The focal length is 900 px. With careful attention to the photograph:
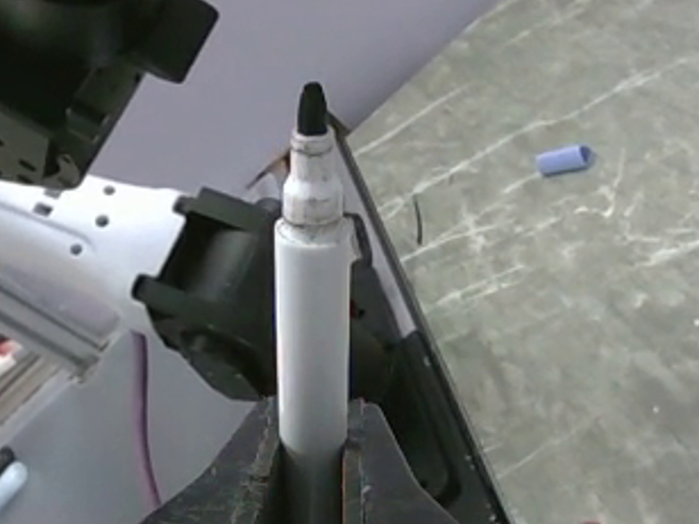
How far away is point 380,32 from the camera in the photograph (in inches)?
27.66

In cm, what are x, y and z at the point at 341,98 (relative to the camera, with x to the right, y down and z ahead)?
(-0.6, -13.1, 73.0)

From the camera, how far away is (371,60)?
0.714 meters

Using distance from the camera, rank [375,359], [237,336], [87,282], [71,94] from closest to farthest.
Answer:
[71,94] < [237,336] < [87,282] < [375,359]

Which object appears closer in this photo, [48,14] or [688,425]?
[48,14]

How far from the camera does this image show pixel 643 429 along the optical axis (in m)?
0.383

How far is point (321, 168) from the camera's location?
10.4cm

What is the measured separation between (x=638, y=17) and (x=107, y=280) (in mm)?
351

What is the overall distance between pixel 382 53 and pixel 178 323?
37.3cm

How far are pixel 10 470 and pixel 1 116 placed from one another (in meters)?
0.554

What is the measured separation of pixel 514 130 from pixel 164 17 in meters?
0.341

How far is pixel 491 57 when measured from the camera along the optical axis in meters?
0.632

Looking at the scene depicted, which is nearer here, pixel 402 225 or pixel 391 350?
pixel 391 350

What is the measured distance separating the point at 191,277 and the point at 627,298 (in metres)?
0.209

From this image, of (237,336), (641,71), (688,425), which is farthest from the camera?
(641,71)

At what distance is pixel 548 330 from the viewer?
0.452 m

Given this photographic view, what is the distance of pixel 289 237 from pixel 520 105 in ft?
1.614

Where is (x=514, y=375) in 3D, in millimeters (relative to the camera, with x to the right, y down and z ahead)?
(83, 58, 450)

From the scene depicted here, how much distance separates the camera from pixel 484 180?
559 mm

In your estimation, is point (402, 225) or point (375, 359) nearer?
point (375, 359)

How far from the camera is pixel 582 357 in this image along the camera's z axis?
428mm

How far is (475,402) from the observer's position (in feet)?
1.500

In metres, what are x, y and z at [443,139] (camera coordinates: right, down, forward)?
(0.064, -0.083, 0.614)
